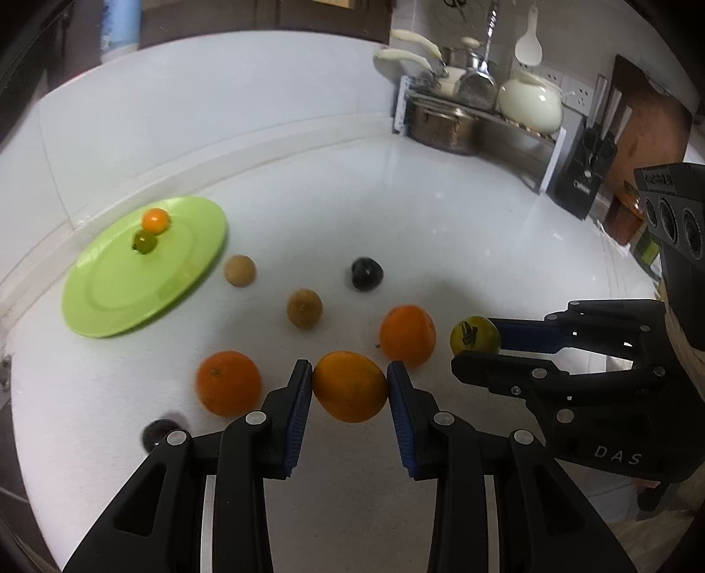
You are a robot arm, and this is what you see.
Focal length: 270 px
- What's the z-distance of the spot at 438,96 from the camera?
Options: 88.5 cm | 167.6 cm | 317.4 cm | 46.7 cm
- 46.7 cm
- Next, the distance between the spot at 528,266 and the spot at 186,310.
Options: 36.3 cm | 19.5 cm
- 36.3 cm
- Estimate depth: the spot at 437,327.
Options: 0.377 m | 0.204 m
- 0.204 m
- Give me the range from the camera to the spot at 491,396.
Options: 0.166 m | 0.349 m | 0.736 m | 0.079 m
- 0.166 m
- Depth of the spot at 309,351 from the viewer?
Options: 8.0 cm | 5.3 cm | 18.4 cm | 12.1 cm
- 18.4 cm
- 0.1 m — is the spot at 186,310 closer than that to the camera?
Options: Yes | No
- No
